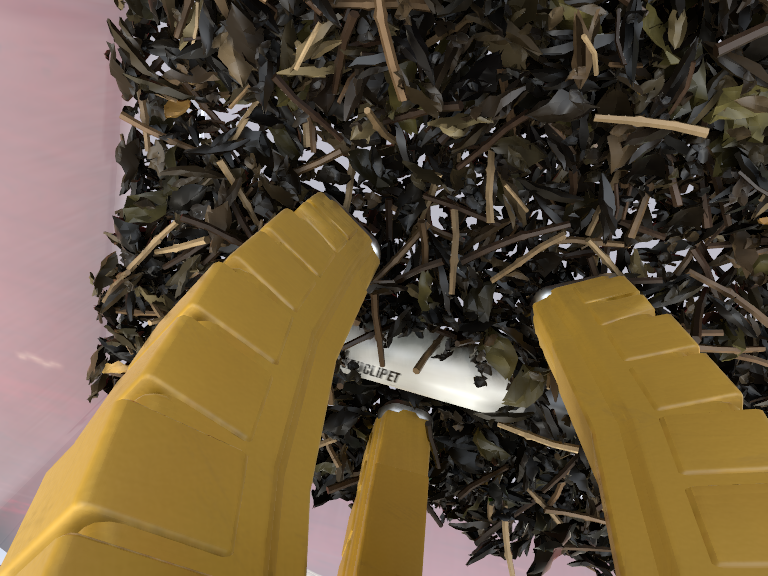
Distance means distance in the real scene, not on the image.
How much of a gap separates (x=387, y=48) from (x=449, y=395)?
0.268 feet

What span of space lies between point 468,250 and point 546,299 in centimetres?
2.1

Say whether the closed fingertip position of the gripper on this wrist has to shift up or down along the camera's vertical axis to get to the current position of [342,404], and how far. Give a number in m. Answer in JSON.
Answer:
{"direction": "down", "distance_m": 0.019}

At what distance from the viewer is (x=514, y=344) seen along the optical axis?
0.130 meters

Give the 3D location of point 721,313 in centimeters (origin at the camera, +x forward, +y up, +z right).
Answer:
(12.4, -0.6, 7.8)

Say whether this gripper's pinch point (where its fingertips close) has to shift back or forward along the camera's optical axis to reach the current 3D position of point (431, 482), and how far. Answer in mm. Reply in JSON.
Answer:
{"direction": "forward", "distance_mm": 21}

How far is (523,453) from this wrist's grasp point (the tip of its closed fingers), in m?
0.039

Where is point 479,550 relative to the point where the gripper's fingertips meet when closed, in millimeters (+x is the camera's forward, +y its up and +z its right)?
(25, -65, 16)

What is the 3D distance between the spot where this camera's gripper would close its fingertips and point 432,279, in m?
0.015

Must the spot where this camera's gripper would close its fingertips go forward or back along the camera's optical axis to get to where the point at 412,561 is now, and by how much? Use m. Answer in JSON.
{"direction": "back", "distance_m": 0.023}

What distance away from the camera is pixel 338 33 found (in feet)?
0.331

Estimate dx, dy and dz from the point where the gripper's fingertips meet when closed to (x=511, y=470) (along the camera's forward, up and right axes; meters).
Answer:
(0.015, -0.038, 0.023)

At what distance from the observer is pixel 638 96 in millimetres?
97

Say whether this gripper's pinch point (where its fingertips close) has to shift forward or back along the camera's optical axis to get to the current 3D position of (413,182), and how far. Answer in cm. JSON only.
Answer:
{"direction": "back", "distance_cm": 2.0}

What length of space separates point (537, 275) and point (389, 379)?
0.147 feet

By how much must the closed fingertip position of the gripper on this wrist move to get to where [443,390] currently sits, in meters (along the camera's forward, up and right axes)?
(0.000, -0.013, 0.002)

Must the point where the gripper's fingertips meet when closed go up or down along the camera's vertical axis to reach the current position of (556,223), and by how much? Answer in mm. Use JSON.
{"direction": "up", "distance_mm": 28}

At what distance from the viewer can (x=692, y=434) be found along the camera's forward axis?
7.8 cm

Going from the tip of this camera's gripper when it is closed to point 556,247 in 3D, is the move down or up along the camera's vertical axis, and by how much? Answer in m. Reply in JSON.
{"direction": "up", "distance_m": 0.023}

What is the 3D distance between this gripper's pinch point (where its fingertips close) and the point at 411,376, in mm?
11
